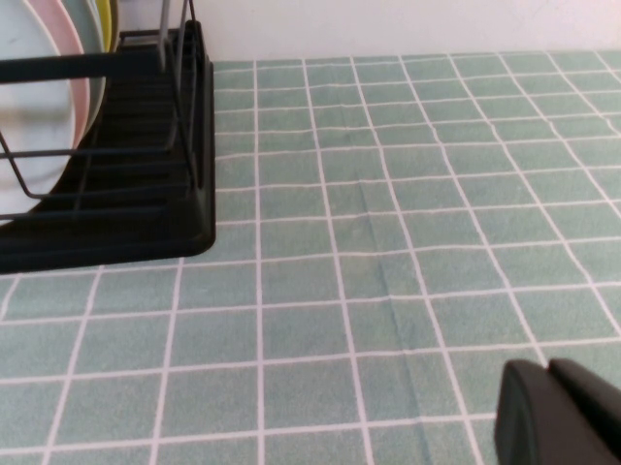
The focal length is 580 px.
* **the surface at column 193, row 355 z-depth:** 12.9 inches
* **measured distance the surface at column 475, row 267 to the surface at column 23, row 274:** 11.2 inches
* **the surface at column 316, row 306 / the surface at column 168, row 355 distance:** 3.6 inches
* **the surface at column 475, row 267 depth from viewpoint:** 14.8 inches
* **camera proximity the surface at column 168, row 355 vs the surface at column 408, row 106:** the surface at column 168, row 355
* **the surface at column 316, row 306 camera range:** 13.9 inches
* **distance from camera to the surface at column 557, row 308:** 13.9 inches
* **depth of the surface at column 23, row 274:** 14.6 inches
